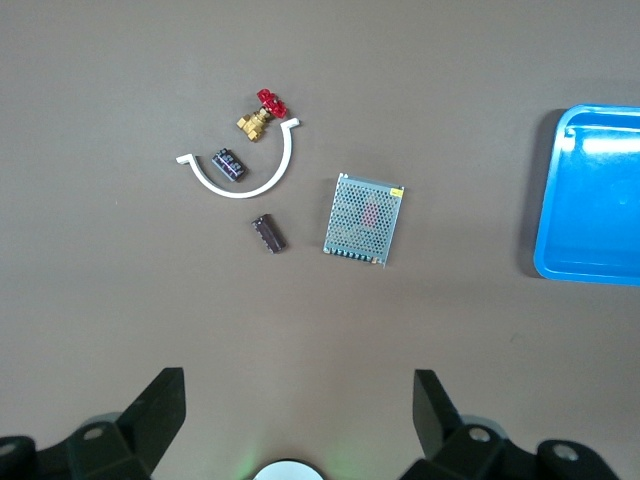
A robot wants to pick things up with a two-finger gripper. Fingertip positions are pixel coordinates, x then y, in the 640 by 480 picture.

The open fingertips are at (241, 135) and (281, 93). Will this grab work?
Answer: Yes

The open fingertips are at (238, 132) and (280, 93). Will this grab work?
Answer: Yes

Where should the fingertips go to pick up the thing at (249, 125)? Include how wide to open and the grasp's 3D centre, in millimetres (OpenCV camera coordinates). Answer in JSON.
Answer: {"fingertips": [[253, 145], [273, 90]], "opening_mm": 88, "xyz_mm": [-92, -196, 599]}

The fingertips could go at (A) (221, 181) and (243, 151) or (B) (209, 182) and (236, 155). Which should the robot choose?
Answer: A

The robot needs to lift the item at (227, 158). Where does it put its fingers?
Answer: [[220, 176], [242, 154]]

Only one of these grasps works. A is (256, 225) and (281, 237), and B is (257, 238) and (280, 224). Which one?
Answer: B

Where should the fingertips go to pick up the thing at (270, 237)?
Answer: [[259, 240], [281, 226]]

